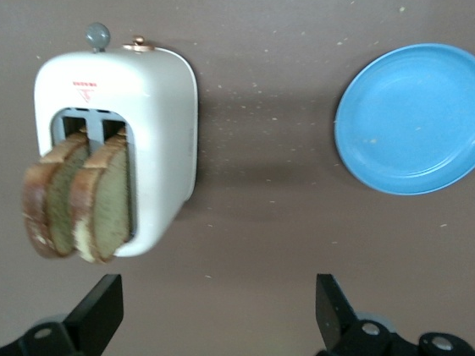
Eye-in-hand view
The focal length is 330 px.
### How should the jaws travel relative to themselves to get to the slice at pixel (48, 178) (cm)? Reply in plain English.
15.2 centimeters to the left, 3.4 centimeters up and 11.3 centimeters forward, gripper frame.

### how far forward along the tool axis is the blue plate at pixel (419, 114) relative to the finger tips
Answer in cm. Tell me briefly.
Looks like 27.5 centimeters.

### In this picture, the blue plate at pixel (419, 114) is left of the gripper or right? Answer in a sentence.
That's right.

